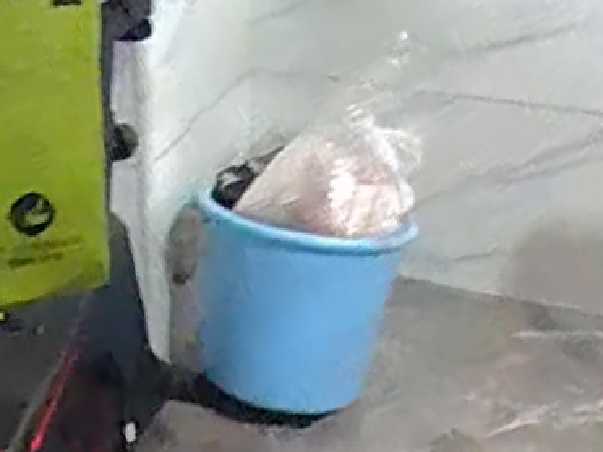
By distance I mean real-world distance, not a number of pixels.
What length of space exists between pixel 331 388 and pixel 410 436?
5.66 inches

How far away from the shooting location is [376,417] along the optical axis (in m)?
1.648

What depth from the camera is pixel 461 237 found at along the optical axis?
191.7cm

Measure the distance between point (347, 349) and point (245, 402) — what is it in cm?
18.0

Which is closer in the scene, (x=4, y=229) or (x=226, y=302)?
(x=4, y=229)

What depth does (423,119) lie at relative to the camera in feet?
5.786

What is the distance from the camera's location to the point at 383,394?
1.703 meters

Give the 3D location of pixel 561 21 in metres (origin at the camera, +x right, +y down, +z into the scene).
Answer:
(0.419, -0.331, 1.706)

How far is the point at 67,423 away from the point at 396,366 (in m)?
0.675

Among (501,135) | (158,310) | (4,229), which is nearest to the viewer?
(4,229)

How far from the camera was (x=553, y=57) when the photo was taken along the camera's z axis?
1.731 metres

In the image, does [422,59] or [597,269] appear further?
[597,269]

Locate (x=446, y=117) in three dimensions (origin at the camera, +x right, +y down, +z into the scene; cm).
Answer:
(24.3, -18.3, 176.5)

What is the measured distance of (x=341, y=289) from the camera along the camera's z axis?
60.69 inches

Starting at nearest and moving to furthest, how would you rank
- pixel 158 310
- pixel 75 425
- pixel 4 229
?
pixel 4 229 < pixel 75 425 < pixel 158 310

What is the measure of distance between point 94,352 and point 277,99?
31.26 inches

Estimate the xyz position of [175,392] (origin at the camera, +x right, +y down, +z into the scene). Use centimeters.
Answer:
(-19.4, 25.6, 159.7)

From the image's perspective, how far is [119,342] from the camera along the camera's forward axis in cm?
128.8

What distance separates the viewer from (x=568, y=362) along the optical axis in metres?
1.760

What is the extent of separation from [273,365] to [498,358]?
0.423m

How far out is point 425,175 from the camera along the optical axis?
1.840 meters

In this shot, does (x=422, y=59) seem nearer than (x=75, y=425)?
No

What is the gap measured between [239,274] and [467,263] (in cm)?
53.9
